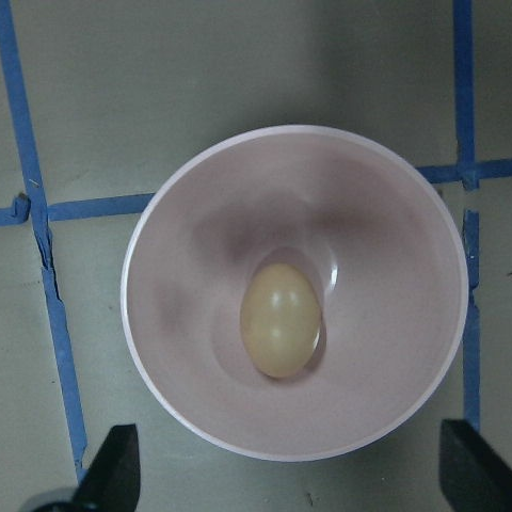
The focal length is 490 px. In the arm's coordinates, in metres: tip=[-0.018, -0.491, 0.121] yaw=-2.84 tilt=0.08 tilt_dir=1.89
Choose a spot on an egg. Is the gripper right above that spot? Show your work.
Egg: pixel (281, 308)
Going straight down, the gripper lands at: (271, 340)
Offset right in the picture ≈ 0.005 m
Offset up in the picture ≈ 0.015 m
Picture right, in the arm's axes = (cos(yaw), sin(yaw)) = (cos(-2.84), sin(-2.84)) = (-0.955, -0.297)
Picture up, in the arm's axes = (-sin(yaw), cos(yaw)) = (0.297, -0.955)
Move = offset right × picture right + offset up × picture up = 0.005 × (-0.955, -0.297) + 0.015 × (0.297, -0.955) = (0.000, -0.016) m
New position = tip + move = (-0.018, -0.491) + (0.000, -0.016) = (-0.018, -0.507) m
Length of the move = √(0.000² + (-0.016)²) = 0.016 m
Lined up (within 0.02 m)? 0.016 < 0.02, so yes
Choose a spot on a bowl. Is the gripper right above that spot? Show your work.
Bowl: pixel (319, 200)
Going straight down, the gripper lands at: (271, 340)
Offset right in the picture ≈ 0.026 m
Offset up in the picture ≈ 0.067 m
Picture right, in the arm's axes = (cos(yaw), sin(yaw)) = (cos(-2.84), sin(-2.84)) = (-0.955, -0.297)
Picture up, in the arm's axes = (-sin(yaw), cos(yaw)) = (0.297, -0.955)
Move = offset right × picture right + offset up × picture up = 0.026 × (-0.955, -0.297) + 0.067 × (0.297, -0.955) = (-0.005, -0.072) m
New position = tip + move = (-0.018, -0.491) + (-0.005, -0.072) = (-0.023, -0.563) m
Length of the move = √((-0.005)² + (-0.072)²) = 0.072 m
Lined up (within 0.02 m)? 0.072 ≥ 0.02, so no
